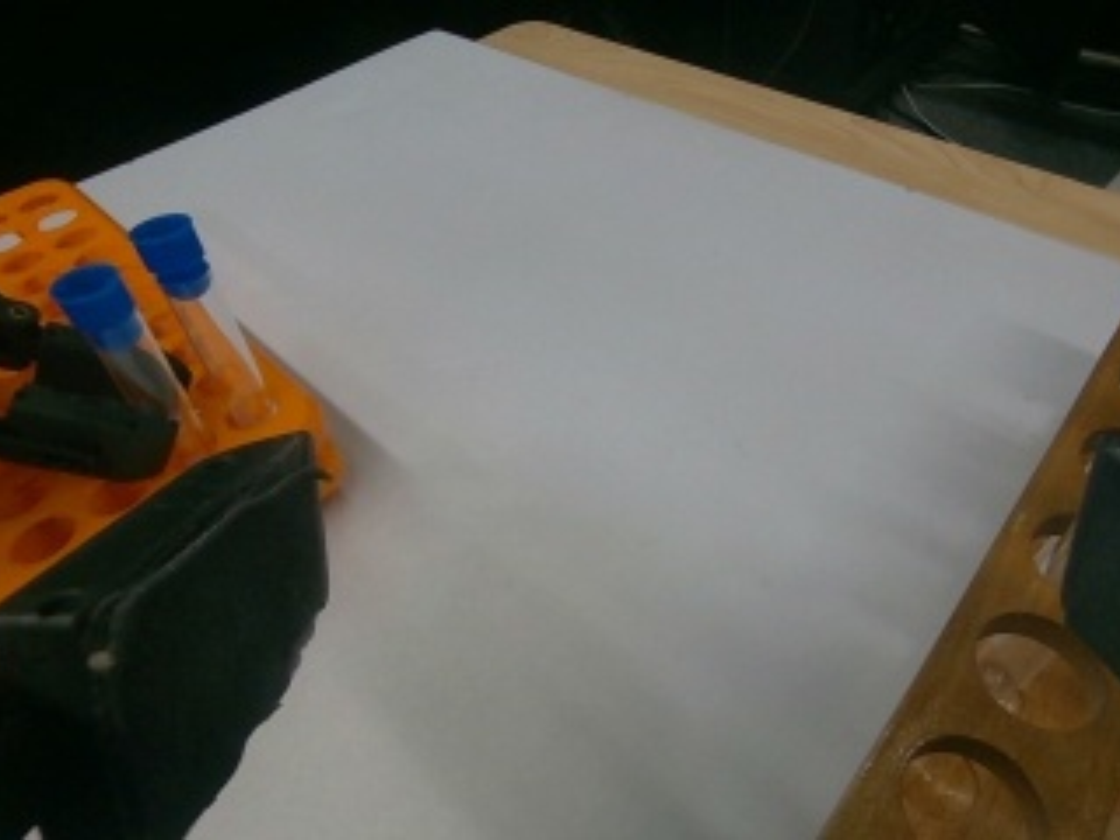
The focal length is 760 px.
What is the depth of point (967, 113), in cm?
173.5
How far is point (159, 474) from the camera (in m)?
0.223
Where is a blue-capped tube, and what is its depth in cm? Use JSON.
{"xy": [166, 236], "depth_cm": 20.1}
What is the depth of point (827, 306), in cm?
34.3
